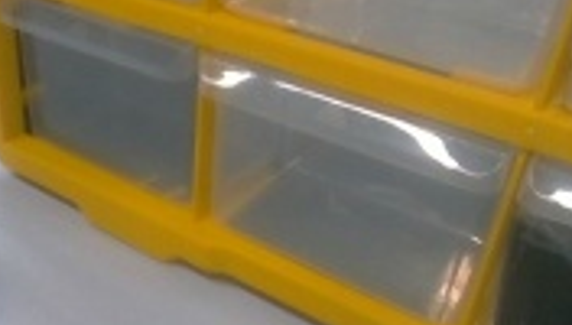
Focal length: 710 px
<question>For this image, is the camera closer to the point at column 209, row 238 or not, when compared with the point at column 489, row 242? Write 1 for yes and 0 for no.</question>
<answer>0</answer>
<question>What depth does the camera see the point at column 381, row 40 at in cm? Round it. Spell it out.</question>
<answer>Twenty-four centimetres</answer>
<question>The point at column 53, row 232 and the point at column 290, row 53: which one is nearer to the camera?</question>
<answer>The point at column 290, row 53</answer>
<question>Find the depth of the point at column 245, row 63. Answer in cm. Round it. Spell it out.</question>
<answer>Twenty-six centimetres</answer>
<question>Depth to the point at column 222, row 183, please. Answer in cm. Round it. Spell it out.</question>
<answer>Thirty centimetres</answer>
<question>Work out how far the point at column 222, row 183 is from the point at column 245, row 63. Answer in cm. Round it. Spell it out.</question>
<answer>Six centimetres</answer>
